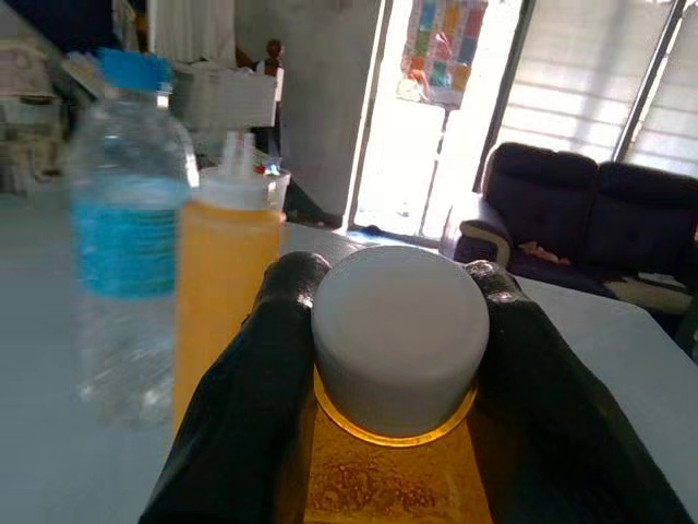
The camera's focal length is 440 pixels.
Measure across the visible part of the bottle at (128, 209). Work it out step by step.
Actual span ≈ 20.7 cm
Opposite edges: (104, 418), (146, 57)
Apparent span = √((146 - 104)² + (418 - 57)²) = 363 px
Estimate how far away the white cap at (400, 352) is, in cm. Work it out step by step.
Actual span ≈ 3.1 cm
Opposite edges: (400, 247), (400, 437)
Apparent span = 437 - 247 = 190 px
Depth = focal length × actual span / apparent span = 440 × 3.1 / 190 = 7.2 cm
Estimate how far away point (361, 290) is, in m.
0.071
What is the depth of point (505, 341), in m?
0.066
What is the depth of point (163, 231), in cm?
22.7
